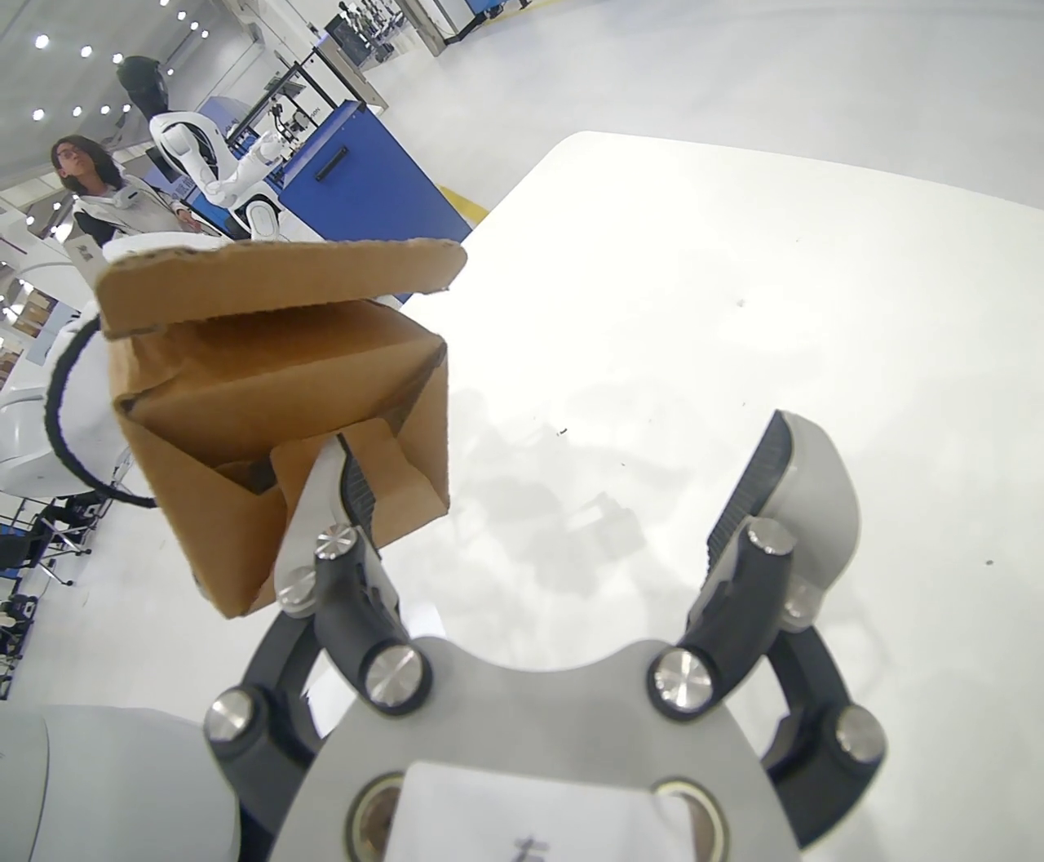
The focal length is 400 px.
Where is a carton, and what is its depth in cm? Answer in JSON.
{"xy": [269, 384], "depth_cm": 10.2}
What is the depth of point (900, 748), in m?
0.189
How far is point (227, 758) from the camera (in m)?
0.055
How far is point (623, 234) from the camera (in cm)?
49.0
